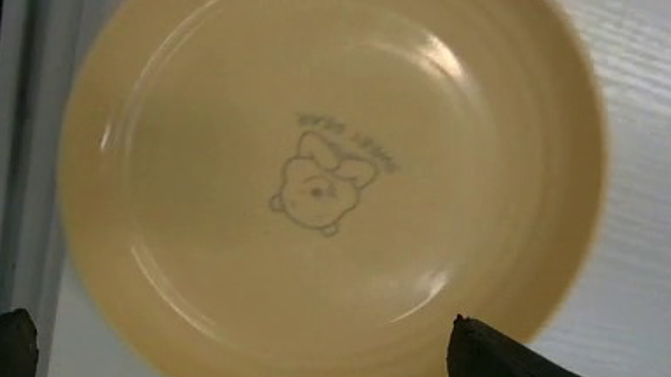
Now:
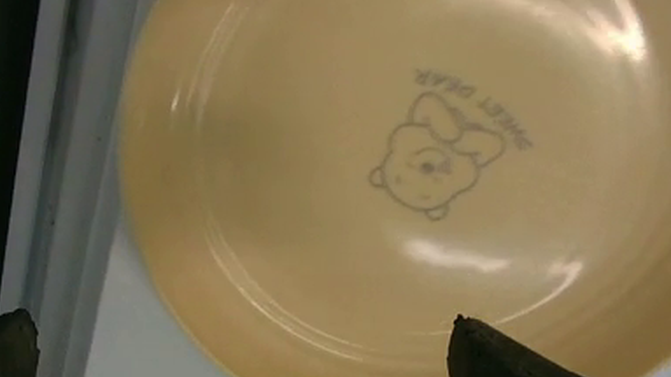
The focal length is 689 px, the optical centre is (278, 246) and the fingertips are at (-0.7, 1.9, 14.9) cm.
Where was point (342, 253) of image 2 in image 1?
[254, 269]
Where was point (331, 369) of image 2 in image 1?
[255, 370]
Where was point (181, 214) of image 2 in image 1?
[115, 241]
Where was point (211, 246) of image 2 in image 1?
[143, 268]
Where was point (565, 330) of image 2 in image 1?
[443, 327]
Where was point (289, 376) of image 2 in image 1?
out of view
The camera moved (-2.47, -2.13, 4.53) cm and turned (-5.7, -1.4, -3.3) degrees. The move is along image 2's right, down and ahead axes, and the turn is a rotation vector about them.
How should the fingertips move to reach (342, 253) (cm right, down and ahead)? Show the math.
Same point in image 1: (254, 269)
Lens distortion: small
With the camera's turn undone = (254, 269) rotated by (5.7, 1.4, 3.3) degrees = (272, 199)
Parallax in x = 272 − 342 = -70 px
Pixels from centre = 272 − 278 = -6 px
Depth = (focal length × move right − pixels from centre × move ahead) / parallax = (689 × (-2.47) − (-6) × 4.53) / (-70) = (-1701.83 − (-27.18)) / (-70) = -1674.65 / (-70) = 23.9 cm
Right of the camera = (x − centre x) × depth / focal length = (342 − 278) × 23.9 / 689 = 2.2 cm
Down from the camera = (y − centre y) × depth / focal length = (253 − 246) × 23.9 / 689 = 0.2 cm
From the fingertips = (right, down, depth) − fingertips = (2.2, 0.2, 23.9) − (-0.7, 1.9, 14.9) = (2.9, -1.7, 9.0) cm
Would the fingertips close on that exact spot? no
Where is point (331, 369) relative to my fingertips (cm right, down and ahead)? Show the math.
Same point in image 1: (255, 370)
Lens distortion: small
With the camera's turn undone = (255, 370) rotated by (5.7, 1.4, 3.3) degrees = (267, 299)
Parallax in y = 299 − 369 = -70 px
Pixels from centre = 299 − 246 = 53 px
Depth = (focal length × move down − pixels from centre × move ahead) / parallax = (689 × (-2.13) − 53 × 4.53) / (-70) = (-1467.57 − 240.09) / (-70) = -1707.66 / (-70) = 24.4 cm
Right of the camera = (x − centre x) × depth / focal length = (331 − 278) × 24.4 / 689 = 1.9 cm
Down from the camera = (y − centre y) × depth / focal length = (369 − 246) × 24.4 / 689 = 4.4 cm
From the fingertips = (right, down, depth) − fingertips = (1.9, 4.4, 24.4) − (-0.7, 1.9, 14.9) = (2.6, 2.5, 9.5) cm
Would the fingertips close on that exact spot? no
